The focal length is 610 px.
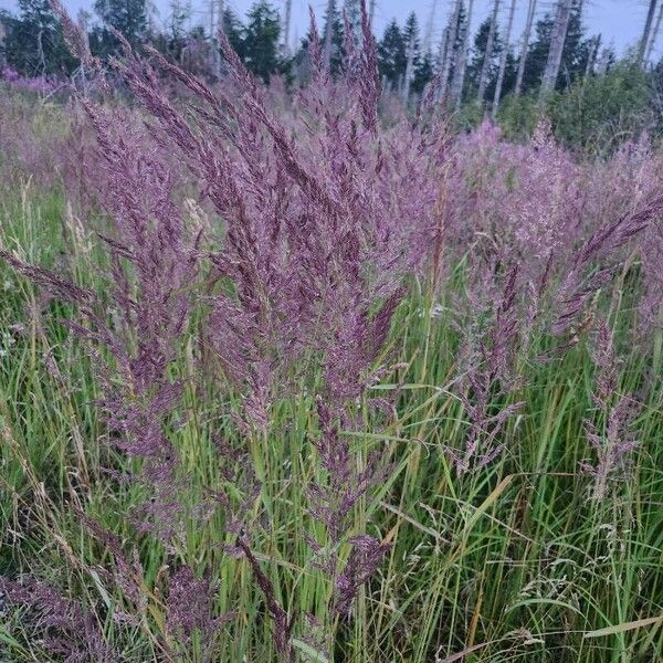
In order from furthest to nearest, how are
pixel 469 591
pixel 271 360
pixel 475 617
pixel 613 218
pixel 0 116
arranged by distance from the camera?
pixel 0 116 → pixel 613 218 → pixel 469 591 → pixel 475 617 → pixel 271 360

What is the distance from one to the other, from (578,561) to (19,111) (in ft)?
18.5

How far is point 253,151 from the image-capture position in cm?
83

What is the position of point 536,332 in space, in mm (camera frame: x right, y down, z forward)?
(587, 2, 1739)

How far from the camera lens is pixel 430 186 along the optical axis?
1480 millimetres

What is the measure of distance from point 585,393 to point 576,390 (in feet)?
0.10

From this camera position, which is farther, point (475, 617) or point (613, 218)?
point (613, 218)

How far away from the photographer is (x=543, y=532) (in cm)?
149

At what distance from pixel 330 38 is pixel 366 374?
98.7 feet

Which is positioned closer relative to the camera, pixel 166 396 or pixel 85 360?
pixel 166 396

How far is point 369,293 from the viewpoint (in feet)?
2.86

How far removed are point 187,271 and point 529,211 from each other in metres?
0.99

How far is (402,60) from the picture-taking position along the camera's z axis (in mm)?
34469

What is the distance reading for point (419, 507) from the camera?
155 cm

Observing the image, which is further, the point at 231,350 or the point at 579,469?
the point at 579,469

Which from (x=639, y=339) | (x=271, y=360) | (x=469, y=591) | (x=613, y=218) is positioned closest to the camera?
(x=271, y=360)

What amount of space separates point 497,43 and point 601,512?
36.7 m

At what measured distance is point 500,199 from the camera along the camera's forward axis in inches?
119

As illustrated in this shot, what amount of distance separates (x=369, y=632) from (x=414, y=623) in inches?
6.9

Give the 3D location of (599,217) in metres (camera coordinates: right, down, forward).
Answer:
(1.04, -0.44, 2.35)

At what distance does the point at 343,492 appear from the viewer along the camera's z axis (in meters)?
0.88

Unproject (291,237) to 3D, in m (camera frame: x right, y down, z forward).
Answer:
(-0.06, -0.13, 0.83)

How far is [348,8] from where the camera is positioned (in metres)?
1.09
